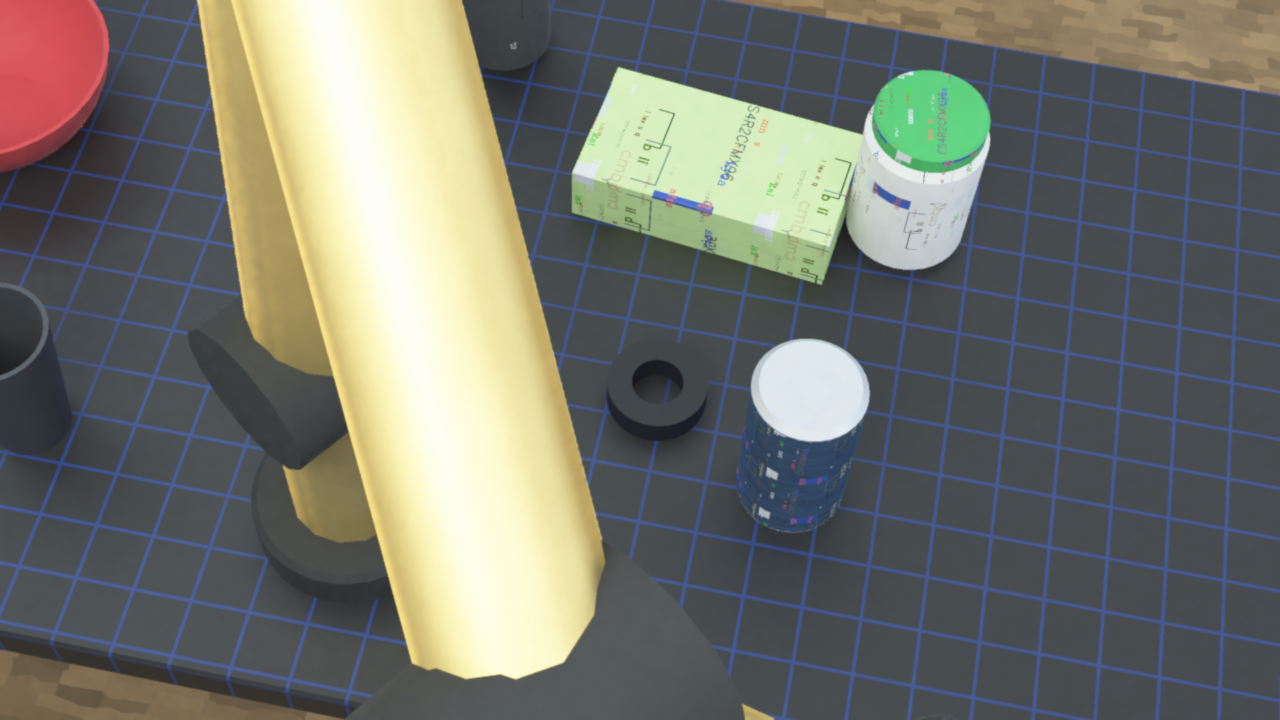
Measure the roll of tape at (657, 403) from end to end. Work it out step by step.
Real size ≈ 6.6 cm
Edges: (657, 339), (657, 440)
Apparent size = 440 − 339 = 101 px
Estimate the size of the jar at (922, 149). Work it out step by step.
Real size ≈ 13.2 cm
Edges: (887, 265), (946, 73)
Apparent size = √((946 − 887)² + (265 − 73)²) = 201 px
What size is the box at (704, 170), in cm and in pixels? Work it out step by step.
Real size ≈ 17.3 cm
Edges: (588, 137), (845, 210)
Apparent size = √((845 − 588)² + (210 − 137)²) = 267 px
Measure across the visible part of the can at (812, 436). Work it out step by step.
Real size ≈ 6.4 cm
Edges: (744, 426), (856, 444)
Apparent size = √((856 − 744)² + (444 − 426)²) = 113 px
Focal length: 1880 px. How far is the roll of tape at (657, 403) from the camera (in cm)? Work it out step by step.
Depth = focal length × real size / apparent size = 1880 × 6.6 / 101 = 122.9 cm
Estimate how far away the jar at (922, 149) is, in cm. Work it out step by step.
Depth = focal length × real size / apparent size = 1880 × 13.2 / 201 = 123.5 cm
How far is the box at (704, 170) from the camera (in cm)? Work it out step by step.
Depth = focal length × real size / apparent size = 1880 × 17.3 / 267 = 121.8 cm
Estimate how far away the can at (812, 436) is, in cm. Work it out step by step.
Depth = focal length × real size / apparent size = 1880 × 6.4 / 113 = 106.5 cm
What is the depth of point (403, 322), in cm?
55.6
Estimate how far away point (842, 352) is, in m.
1.05
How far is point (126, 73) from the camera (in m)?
1.30
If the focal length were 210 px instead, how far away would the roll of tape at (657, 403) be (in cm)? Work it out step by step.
Depth = focal length × real size / apparent size = 210 × 6.6 / 101 = 13.7 cm
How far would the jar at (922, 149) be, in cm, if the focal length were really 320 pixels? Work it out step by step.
Depth = focal length × real size / apparent size = 320 × 13.2 / 201 = 21.0 cm
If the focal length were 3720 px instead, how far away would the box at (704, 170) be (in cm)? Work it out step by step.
Depth = focal length × real size / apparent size = 3720 × 17.3 / 267 = 241.0 cm
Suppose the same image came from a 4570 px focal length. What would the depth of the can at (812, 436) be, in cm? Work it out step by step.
Depth = focal length × real size / apparent size = 4570 × 6.4 / 113 = 258.8 cm
